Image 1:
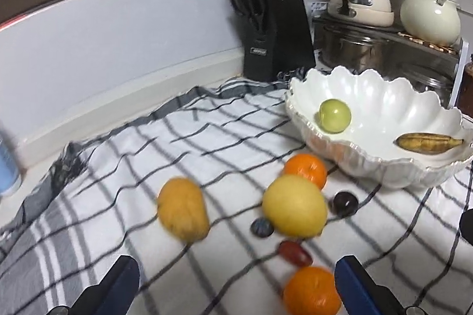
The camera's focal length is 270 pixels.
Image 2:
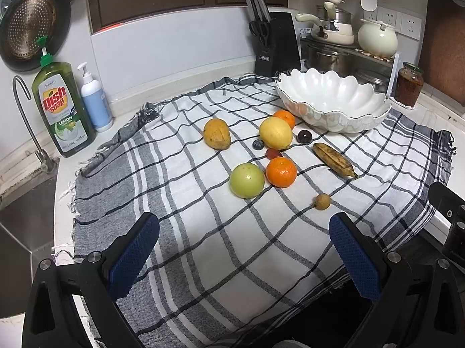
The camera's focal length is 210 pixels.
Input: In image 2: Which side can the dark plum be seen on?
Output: Right
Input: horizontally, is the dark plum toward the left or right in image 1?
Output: Right
